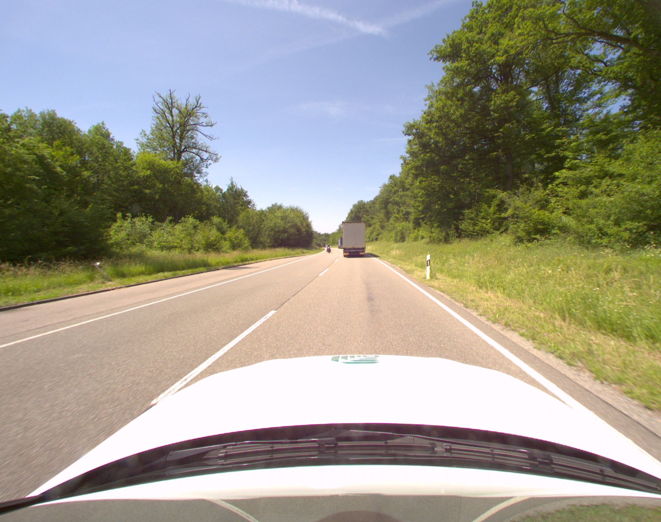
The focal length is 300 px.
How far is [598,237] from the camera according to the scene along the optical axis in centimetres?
1070

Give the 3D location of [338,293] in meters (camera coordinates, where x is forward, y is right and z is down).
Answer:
(9.26, 0.28, 0.98)

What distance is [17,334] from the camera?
6.01 metres

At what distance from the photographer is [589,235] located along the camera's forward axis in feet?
35.1

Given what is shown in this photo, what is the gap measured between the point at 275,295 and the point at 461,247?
819 inches

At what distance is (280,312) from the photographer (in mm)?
6976

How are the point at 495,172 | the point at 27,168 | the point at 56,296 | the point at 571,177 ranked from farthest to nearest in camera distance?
the point at 495,172 > the point at 27,168 > the point at 571,177 > the point at 56,296

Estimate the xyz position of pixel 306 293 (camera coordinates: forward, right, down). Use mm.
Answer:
(9408, -697, 997)

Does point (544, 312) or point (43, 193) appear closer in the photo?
point (544, 312)

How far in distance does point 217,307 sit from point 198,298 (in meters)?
1.75

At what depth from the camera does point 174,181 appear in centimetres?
4121

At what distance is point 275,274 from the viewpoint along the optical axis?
1624 cm

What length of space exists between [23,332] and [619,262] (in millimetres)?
13798

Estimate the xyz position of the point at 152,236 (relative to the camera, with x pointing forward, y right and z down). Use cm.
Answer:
(3140, -1785, -253)

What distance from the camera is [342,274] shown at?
15380 mm

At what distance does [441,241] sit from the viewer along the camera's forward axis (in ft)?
102

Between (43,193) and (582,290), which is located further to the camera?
(43,193)

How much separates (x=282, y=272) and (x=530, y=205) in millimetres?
14492

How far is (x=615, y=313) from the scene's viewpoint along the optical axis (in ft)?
16.3

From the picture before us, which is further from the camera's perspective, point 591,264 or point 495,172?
point 495,172

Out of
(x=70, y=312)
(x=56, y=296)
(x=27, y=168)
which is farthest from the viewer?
(x=27, y=168)

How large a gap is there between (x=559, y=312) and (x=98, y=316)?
33.6ft

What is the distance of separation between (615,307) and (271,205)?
6931cm
